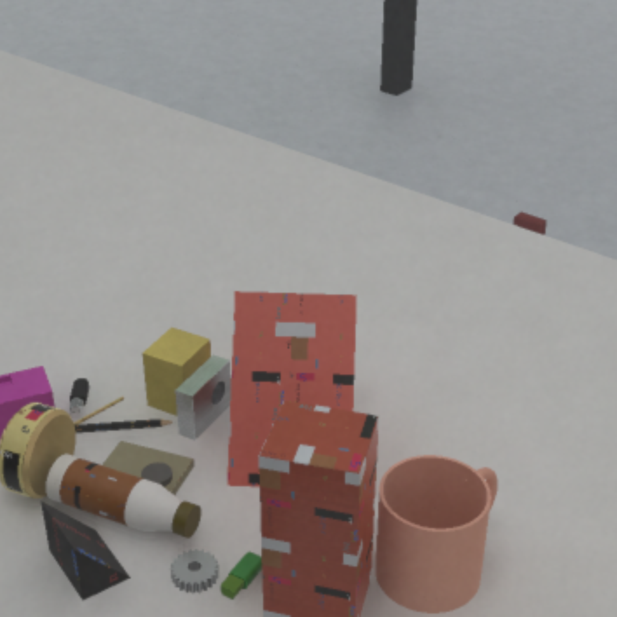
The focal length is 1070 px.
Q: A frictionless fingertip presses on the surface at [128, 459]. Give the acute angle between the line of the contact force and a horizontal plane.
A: approx. 90°
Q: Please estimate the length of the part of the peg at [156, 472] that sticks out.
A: approx. 0.7 cm
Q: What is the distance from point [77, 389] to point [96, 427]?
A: approx. 6.0 cm
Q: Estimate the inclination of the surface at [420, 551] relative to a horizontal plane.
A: approx. 90°
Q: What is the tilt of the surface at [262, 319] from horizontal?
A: approx. 53°
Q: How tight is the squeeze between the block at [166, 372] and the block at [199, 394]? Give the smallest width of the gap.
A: approx. 0.8 cm
